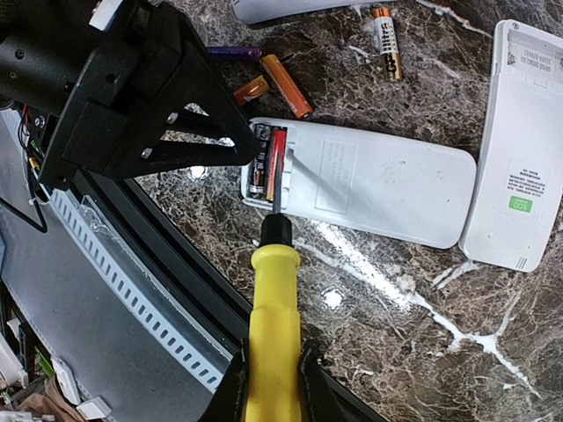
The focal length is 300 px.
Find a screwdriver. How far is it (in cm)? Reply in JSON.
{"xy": [274, 338], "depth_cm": 8.6}
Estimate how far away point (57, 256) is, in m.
0.314
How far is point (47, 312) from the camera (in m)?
0.380
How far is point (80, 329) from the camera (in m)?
0.341
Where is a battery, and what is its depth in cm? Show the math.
Pixel: (257, 191)
Endpoints: (257, 195), (263, 125)
Size in the image = sqrt((263 - 257)^2 + (195 - 125)^2) = 70 px
Real size: about 4.2 cm
Distance from the camera = focal length * real size / size in the image = 300 * 4.2 / 70 = 18.0 cm
